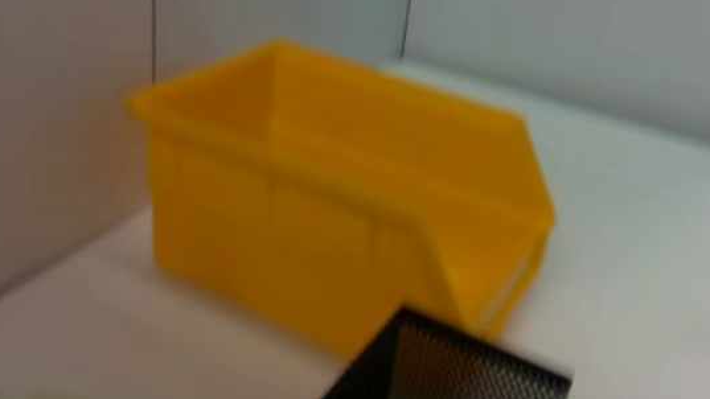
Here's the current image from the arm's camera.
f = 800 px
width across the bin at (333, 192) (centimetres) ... 16.7
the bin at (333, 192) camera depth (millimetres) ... 393
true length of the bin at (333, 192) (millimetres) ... 238
